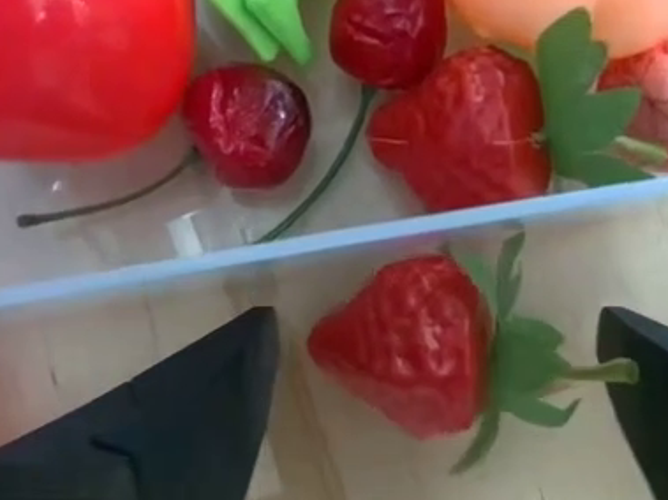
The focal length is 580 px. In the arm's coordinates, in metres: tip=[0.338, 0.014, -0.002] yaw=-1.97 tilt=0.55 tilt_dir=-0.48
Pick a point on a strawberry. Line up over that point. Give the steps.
Strawberry: at (416, 342)
Going straight down, the gripper lands at: (455, 331)
Error right in the image ≈ -0.008 m
Error up in the image ≈ -0.002 m
Image right, in the arm's axes = (cos(yaw), sin(yaw)) = (cos(-1.97), sin(-1.97)) = (-0.389, -0.921)
Image up, in the arm's axes = (-sin(yaw), cos(yaw)) = (0.921, -0.389)
Move = error right × image right + error up × image up = -0.008 × (-0.389, -0.921) + (-0.002) × (0.921, -0.389) = (0.001, 0.008) m
Target = tip + move = (0.338, 0.014) + (0.001, 0.008) = (0.339, 0.022) m
Length of the move = √(0.001² + 0.008²) = 0.008 m
Lined up already (within 0.02 m)? 0.008 < 0.02, so yes
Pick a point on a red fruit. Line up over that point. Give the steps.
Red fruit: at (6, 34)
Going straight down, the gripper lands at: (455, 331)
Error right in the image ≈ -0.062 m
Error up in the image ≈ 0.036 m
Image right, in the arm's axes = (cos(yaw), sin(yaw)) = (cos(-1.97), sin(-1.97)) = (-0.389, -0.921)
Image up, in the arm's axes = (-sin(yaw), cos(yaw)) = (0.921, -0.389)
Move = error right × image right + error up × image up = -0.062 × (-0.389, -0.921) + 0.036 × (0.921, -0.389) = (0.057, 0.043) m
Target = tip + move = (0.338, 0.014) + (0.057, 0.043) = (0.395, 0.057) m
Length of the move = √(0.057² + 0.043²) = 0.071 m
Lined up already (within 0.02 m)? 0.071 ≥ 0.02, so no
